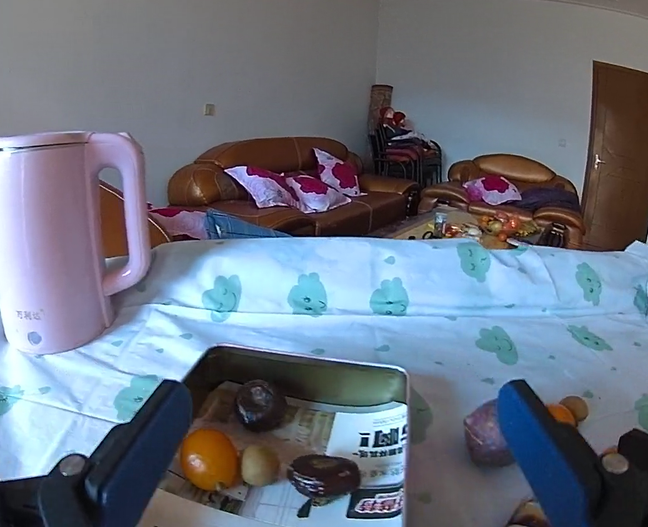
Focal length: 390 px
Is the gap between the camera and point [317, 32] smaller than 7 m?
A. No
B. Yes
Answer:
B
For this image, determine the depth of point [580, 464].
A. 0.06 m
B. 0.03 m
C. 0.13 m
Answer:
A
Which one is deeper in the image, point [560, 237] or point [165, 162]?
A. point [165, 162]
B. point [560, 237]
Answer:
B
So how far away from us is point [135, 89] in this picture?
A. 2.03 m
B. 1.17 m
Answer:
A
